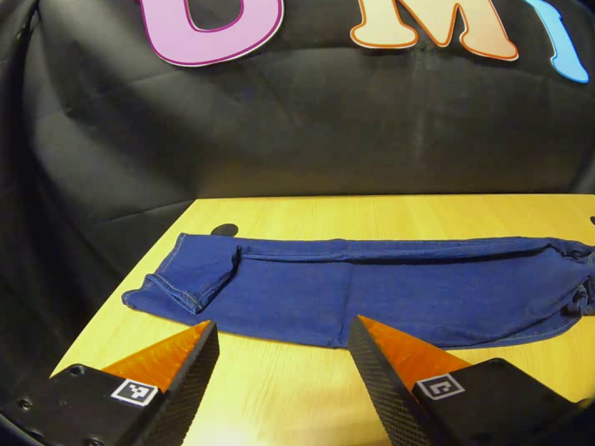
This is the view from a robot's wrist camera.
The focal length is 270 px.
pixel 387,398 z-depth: 0.081 meters
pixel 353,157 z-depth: 0.424 meters
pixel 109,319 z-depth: 0.282 meters
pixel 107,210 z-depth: 0.539 meters
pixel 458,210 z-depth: 0.404 meters
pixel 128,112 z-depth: 0.398 meters
